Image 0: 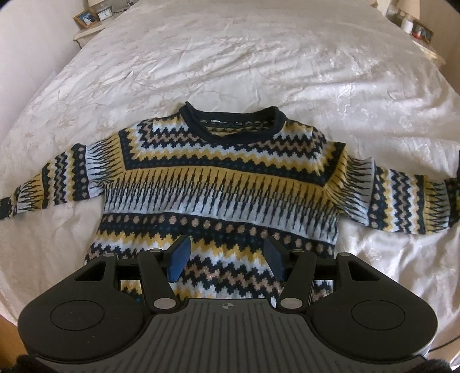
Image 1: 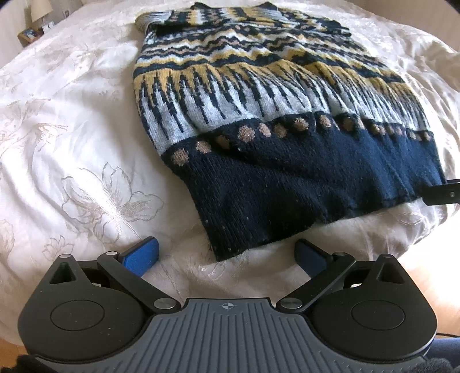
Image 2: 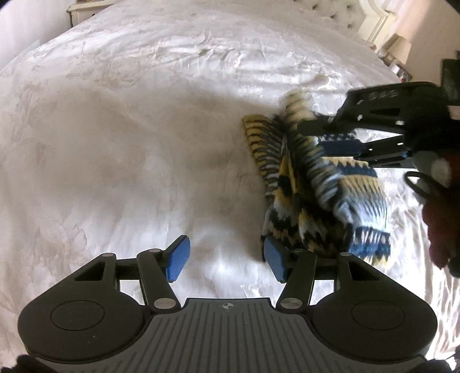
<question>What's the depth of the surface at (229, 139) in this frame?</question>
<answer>27.0 cm.</answer>
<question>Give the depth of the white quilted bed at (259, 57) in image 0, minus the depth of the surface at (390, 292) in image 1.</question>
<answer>41.2 cm.</answer>
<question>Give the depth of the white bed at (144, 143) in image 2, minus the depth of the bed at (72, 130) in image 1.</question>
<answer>7.6 cm.</answer>
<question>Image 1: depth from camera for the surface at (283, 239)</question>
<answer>14.4 cm.</answer>
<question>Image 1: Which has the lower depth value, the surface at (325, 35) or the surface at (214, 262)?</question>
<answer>The surface at (214, 262).</answer>
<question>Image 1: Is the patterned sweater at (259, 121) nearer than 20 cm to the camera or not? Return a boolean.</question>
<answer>True</answer>
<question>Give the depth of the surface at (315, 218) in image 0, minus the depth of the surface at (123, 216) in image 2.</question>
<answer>9.2 cm.</answer>
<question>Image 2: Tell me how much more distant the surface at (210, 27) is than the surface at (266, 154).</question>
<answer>21.8 cm.</answer>
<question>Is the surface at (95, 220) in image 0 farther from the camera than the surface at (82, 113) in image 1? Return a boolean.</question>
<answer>True</answer>
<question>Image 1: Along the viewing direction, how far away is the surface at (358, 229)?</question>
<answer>14.9 cm.</answer>
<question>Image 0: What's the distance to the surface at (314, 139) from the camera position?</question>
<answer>33.8 cm.</answer>
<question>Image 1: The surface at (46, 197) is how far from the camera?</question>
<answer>13.1 cm.</answer>
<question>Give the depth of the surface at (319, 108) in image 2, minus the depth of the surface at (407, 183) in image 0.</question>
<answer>9.9 cm.</answer>
